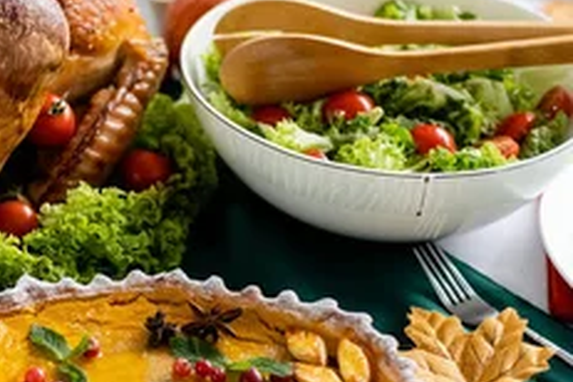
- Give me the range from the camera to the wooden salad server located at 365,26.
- 1.74 m, roughly.
